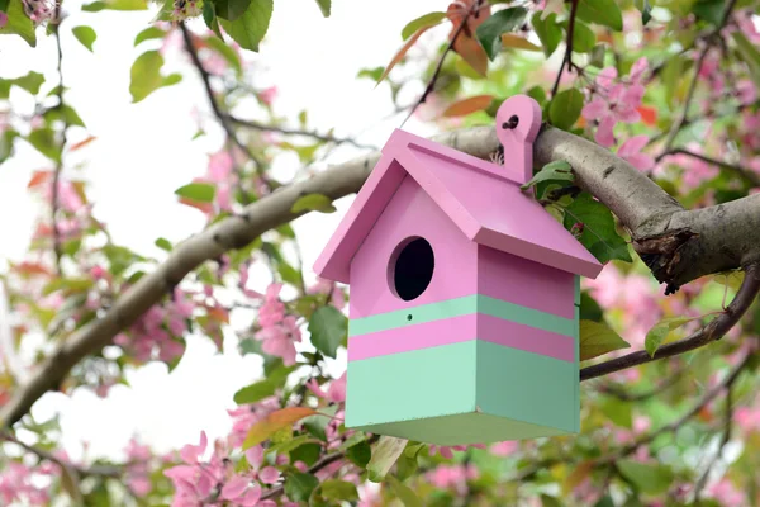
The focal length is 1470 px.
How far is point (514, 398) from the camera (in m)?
0.93
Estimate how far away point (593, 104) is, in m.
1.18
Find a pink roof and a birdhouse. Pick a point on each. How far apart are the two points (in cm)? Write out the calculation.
Pink roof: at (461, 203), depth ~ 94.7 cm
Birdhouse: at (460, 295), depth ~ 94.2 cm
Offset in the image plane ~ 6.0 cm
Depth offset = 94.7 - 94.2 = 0.5 cm
Total distance = sqrt(offset in the image plane**2 + depth offset**2) = sqrt(6.0**2 + 0.5**2) = 6.0 cm
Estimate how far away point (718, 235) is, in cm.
89.3
